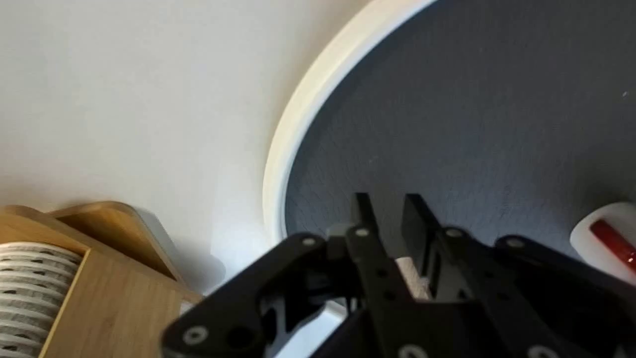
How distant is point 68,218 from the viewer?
30.7 centimetres

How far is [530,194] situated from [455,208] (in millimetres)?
73

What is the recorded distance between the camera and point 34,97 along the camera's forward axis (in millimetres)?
250

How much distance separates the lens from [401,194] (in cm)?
33.5

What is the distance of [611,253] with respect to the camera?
347 mm

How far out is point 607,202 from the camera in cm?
37.1

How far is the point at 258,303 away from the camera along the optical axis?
9.2 centimetres

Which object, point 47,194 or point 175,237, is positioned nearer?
point 47,194

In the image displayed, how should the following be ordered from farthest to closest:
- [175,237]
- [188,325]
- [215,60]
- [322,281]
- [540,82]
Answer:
[175,237], [540,82], [215,60], [322,281], [188,325]

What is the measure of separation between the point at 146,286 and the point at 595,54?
1.340 ft

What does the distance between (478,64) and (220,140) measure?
8.02 inches

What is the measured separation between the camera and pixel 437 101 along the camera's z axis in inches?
11.10

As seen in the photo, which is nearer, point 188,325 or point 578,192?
point 188,325

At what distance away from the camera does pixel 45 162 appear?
0.281 metres

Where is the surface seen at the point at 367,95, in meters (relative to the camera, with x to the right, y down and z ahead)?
(0.035, -0.063, 0.269)

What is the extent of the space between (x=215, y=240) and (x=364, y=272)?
28.8 centimetres

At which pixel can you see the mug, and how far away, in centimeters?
(603, 238), 35.7 centimeters

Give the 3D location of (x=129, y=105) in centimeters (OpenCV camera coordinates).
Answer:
(-13.7, -5.4, 26.2)
